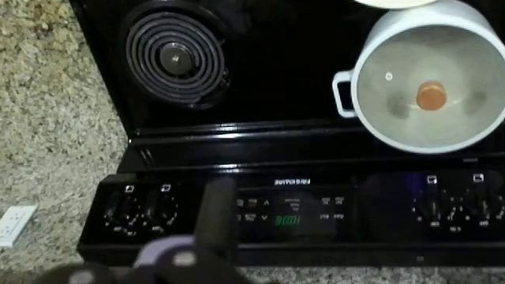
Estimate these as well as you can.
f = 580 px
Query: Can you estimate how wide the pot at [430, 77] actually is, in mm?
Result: 254 mm wide.
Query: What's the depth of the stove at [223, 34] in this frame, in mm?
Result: The depth is 1023 mm.
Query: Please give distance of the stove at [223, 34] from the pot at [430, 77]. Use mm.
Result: Approximately 367 mm.
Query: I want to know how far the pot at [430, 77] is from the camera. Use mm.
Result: The camera is 913 mm from the pot at [430, 77].
